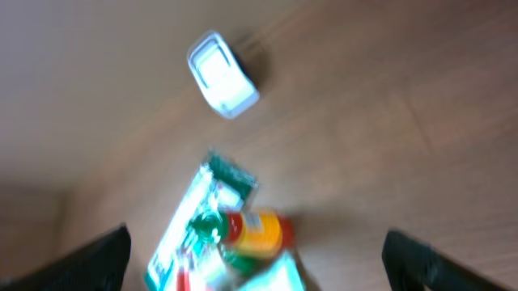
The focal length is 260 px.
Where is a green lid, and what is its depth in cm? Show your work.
Position in the image: (209, 225)
Opposite edges: (208, 211), (208, 241)
Apparent span = 241 - 211 = 30 px
True span ~ 3.3 cm
Depth = focal length * true span / apparent span = 260 * 3.3 / 30 = 28.6 cm
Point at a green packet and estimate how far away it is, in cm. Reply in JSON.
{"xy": [222, 187], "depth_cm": 48.3}
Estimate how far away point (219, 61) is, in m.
0.50
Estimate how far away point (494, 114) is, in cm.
28.9
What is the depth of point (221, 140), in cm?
54.0
